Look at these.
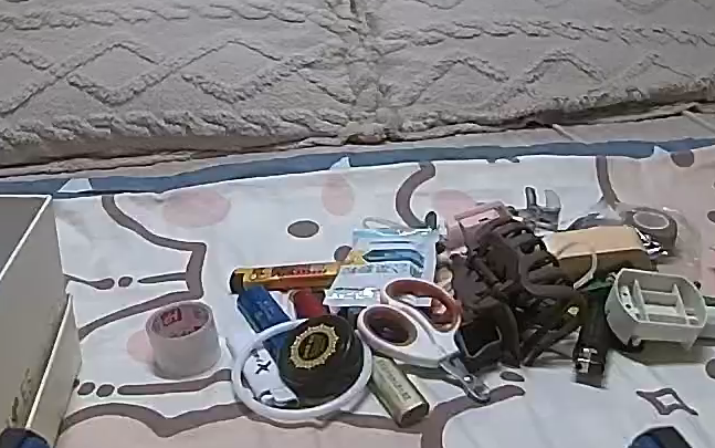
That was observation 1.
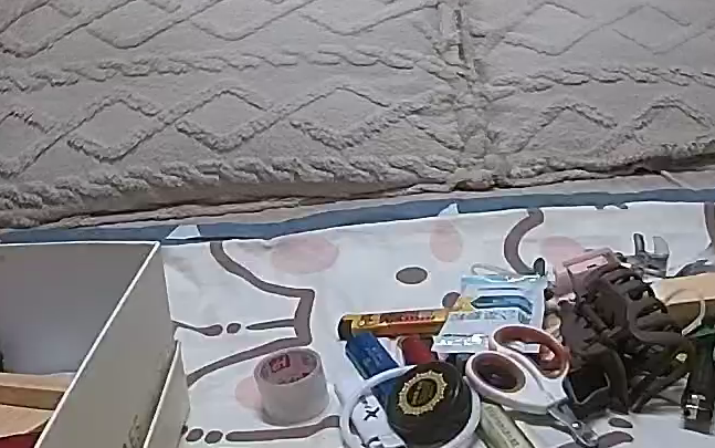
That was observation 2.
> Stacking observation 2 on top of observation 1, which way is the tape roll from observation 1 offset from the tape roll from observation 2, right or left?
left
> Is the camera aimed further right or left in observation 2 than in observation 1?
left
